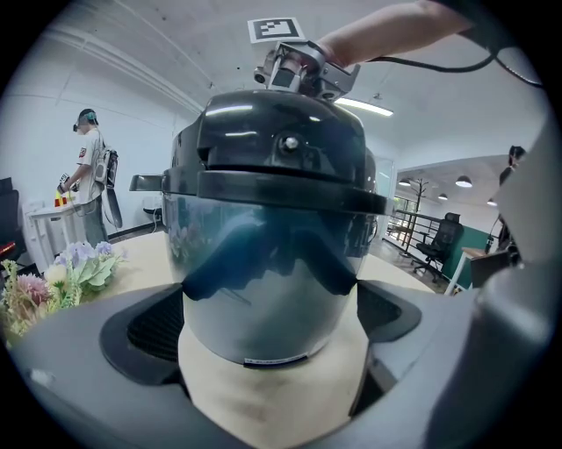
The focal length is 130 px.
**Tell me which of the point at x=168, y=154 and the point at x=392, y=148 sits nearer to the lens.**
point at x=168, y=154

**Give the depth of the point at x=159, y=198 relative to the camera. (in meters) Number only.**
1.98

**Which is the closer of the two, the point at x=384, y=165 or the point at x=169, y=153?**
point at x=169, y=153

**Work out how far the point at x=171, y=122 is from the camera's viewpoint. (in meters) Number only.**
2.14

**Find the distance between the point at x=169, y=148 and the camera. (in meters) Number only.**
2.36

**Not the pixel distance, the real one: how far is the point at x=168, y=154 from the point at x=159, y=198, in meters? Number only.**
1.25

